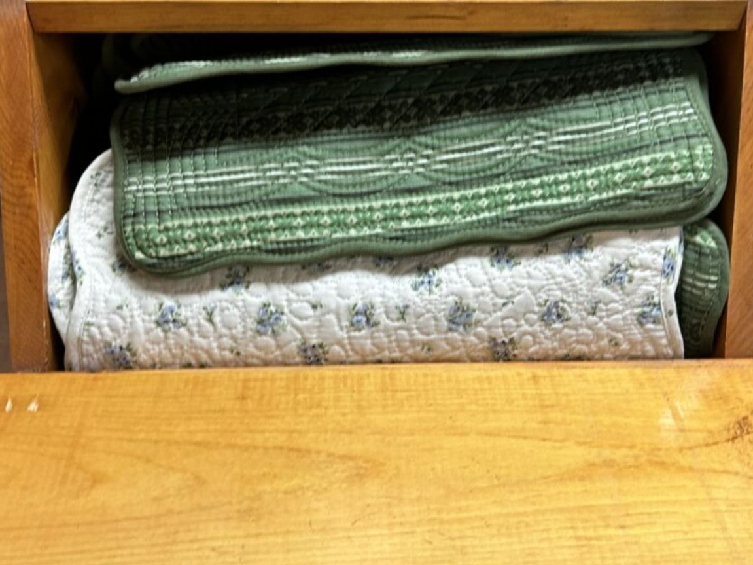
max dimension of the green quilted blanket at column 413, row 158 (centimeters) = 39.5
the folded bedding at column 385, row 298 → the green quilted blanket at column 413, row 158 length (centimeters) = 9.4
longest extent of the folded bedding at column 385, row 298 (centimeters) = 44.2
